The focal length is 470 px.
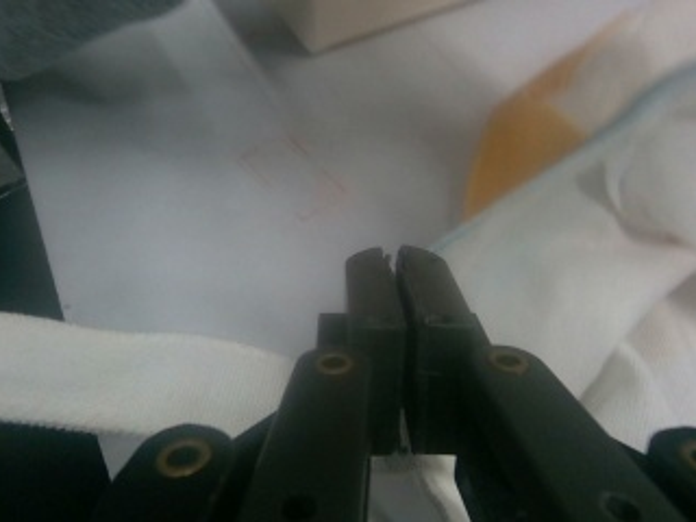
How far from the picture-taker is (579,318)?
4.59 inches

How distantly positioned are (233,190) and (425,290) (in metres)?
0.129

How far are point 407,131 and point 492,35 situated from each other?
0.278 ft

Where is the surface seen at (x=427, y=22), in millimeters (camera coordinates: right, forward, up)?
(42, 250, 127)

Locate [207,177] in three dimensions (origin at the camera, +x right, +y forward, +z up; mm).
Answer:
(-59, 198, 35)

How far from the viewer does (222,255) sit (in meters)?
0.180

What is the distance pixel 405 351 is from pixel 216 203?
134 millimetres

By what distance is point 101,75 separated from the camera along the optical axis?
8.81 inches

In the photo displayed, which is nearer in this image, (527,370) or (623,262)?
(527,370)

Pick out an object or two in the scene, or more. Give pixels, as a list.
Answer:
- white strap [94,381]

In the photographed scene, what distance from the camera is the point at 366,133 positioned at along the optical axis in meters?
0.212

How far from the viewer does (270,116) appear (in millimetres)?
215

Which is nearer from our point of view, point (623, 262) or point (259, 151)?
point (623, 262)

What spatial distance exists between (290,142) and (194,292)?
79 millimetres

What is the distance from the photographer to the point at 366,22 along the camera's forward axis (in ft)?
0.763

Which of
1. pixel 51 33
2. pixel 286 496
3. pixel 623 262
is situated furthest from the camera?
pixel 51 33

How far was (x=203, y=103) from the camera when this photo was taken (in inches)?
8.57

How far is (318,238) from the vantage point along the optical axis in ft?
0.608
